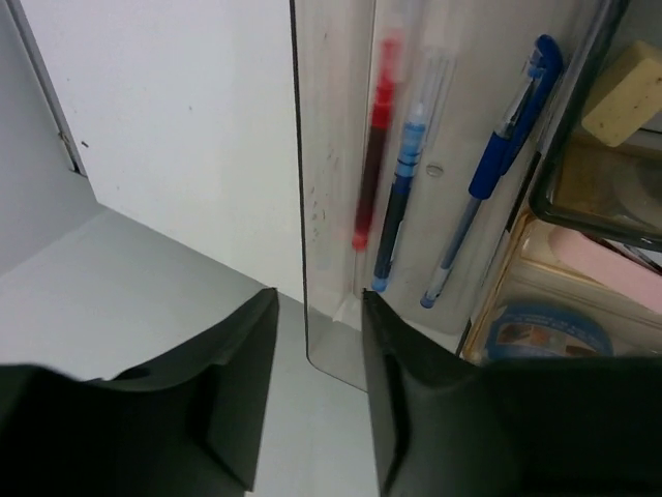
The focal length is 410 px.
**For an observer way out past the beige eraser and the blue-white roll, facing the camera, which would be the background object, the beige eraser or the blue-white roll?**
The beige eraser.

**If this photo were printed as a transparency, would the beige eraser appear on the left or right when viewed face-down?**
Left.

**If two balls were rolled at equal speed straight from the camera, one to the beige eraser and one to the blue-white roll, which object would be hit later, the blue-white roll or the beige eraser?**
The blue-white roll.

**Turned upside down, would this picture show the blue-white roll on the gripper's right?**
No.

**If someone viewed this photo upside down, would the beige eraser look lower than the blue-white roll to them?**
Yes.

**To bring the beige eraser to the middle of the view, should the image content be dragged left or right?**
Left.

